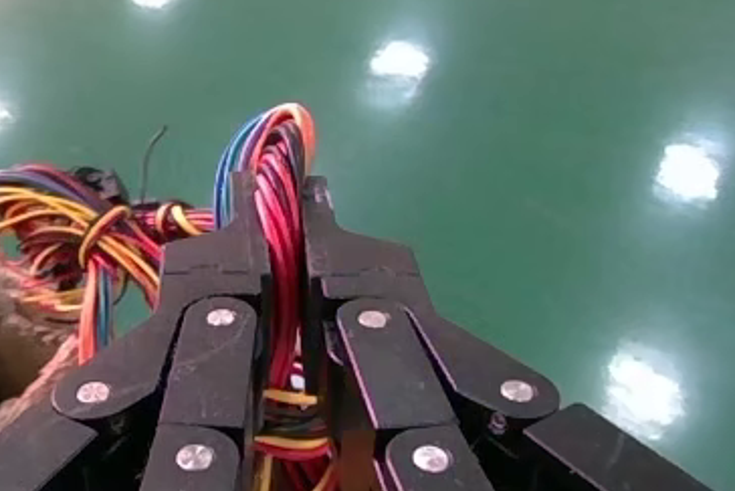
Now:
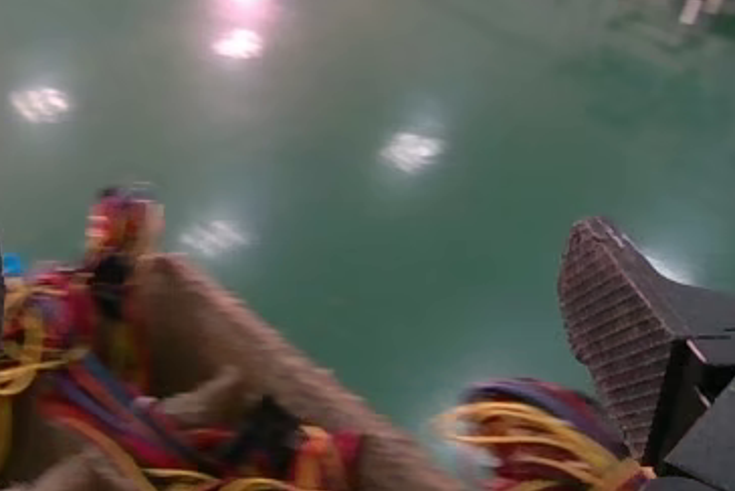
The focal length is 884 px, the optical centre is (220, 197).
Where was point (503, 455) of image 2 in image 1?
[24, 233]
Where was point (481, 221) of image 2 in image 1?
[208, 42]
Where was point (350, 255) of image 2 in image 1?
[88, 103]
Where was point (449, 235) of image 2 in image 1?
[179, 62]
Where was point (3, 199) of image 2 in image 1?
out of view
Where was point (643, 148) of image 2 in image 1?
out of view
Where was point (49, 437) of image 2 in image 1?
out of view
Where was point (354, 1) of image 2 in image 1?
out of view
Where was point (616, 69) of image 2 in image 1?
out of view
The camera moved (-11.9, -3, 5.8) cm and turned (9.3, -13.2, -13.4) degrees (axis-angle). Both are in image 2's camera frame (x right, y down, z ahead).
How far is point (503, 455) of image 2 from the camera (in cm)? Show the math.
Same point in image 1: (24, 233)
Lens distortion: small
Without the rotation = (24, 233) rotated by (-9.3, 13.2, 13.4) degrees = (208, 353)
Disparity in x = 208 - 503 = -295 px
Pixels from centre = 208 - 220 = -12 px
Depth = (focal length * move right - pixels from centre * move ahead) / disparity = (884 * (-11.9) - (-12) * 5.8) / (-295) = (-10519.6 - (-69.6)) / (-295) = -10450 / (-295) = 35.4 cm
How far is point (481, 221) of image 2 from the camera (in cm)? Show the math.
Same point in image 1: (208, 42)
Lens distortion: small
Without the rotation = (208, 42) rotated by (-9.3, 13.2, 13.4) degrees = (432, 210)
Disparity in x = 432 - 481 = -49 px
Pixels from centre = 432 - 220 = 212 px
Depth = (focal length * move right - pixels from centre * move ahead) / disparity = (884 * (-11.9) - 212 * 5.8) / (-49) = (-10519.6 - 1229.6) / (-49) = -11749.2 / (-49) = 239.8 cm
